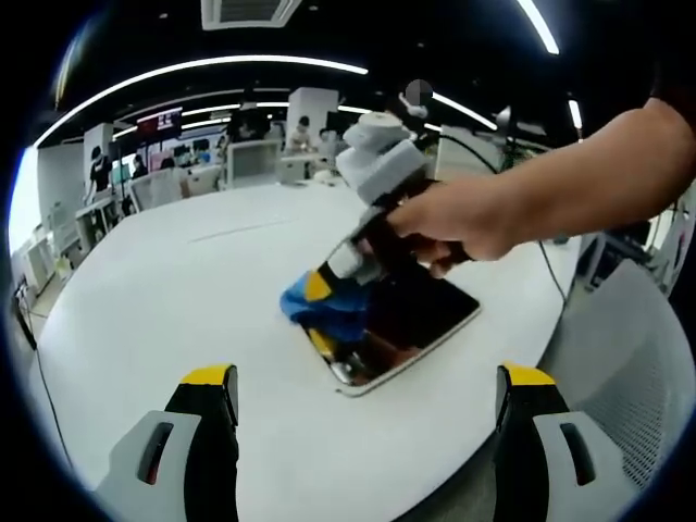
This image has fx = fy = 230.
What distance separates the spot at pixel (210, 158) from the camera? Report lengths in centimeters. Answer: The camera is separated from the spot at pixel (210, 158) by 446.5 cm.
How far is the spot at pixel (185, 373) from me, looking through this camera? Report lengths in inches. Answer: Seen from the camera, the spot at pixel (185, 373) lies at a depth of 6.7 in.
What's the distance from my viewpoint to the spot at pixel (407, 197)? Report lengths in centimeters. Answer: From the lens, the spot at pixel (407, 197) is about 18.6 cm away.
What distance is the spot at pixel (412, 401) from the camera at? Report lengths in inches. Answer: The camera sees the spot at pixel (412, 401) at a depth of 7.1 in.
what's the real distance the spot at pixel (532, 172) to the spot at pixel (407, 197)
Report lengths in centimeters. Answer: Taking depth into account, the spot at pixel (532, 172) and the spot at pixel (407, 197) are 10.6 cm apart.
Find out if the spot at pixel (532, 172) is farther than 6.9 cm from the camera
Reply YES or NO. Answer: YES.
